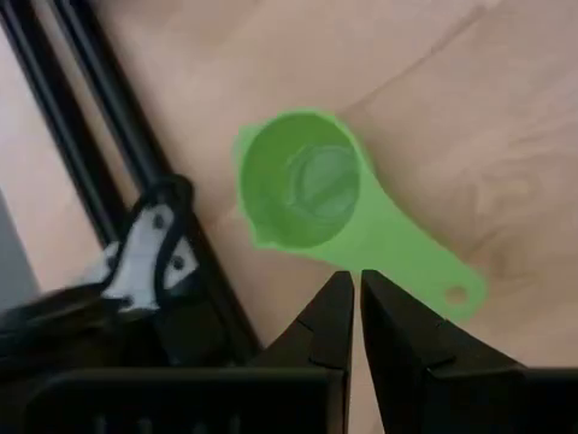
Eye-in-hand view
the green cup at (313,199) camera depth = 21.9 cm.
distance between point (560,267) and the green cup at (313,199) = 12.6 cm.
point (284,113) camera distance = 19.9 cm.
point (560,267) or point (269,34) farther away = Point (269,34).
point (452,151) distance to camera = 19.0 cm.
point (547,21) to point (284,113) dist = 12.8 cm.
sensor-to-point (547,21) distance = 16.8 cm.
